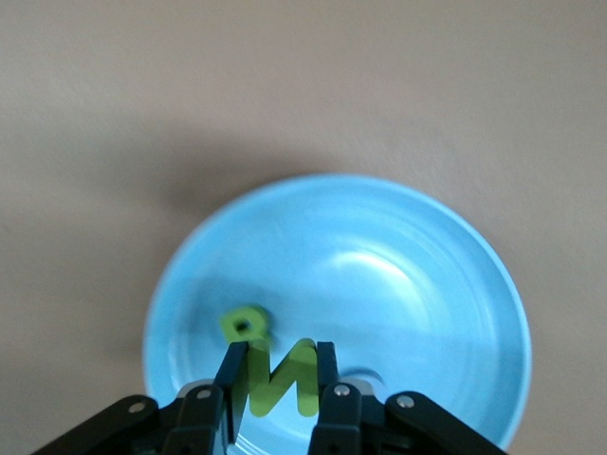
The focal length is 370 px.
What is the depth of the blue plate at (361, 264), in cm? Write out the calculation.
True span ~ 18.3 cm
Opposite edges: (161, 278), (527, 324)
Span in pixels = sqrt((527 - 161)**2 + (324 - 278)**2) = 369 px
Distance from the camera = focal length * true span / span in pixels = 370 * 18.3 / 369 = 18.3 cm
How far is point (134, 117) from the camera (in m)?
0.197
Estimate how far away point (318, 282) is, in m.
0.202
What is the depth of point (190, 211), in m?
0.203
